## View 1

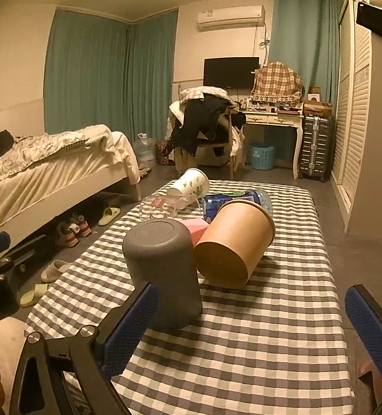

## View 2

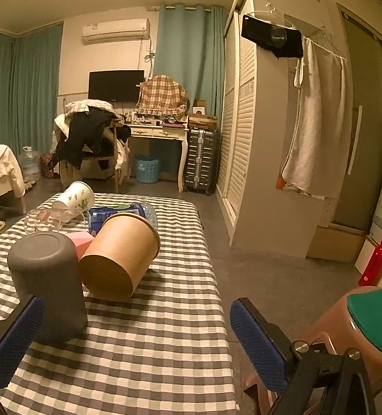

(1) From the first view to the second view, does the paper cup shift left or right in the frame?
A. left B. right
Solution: A.
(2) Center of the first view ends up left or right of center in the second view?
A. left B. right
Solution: A.
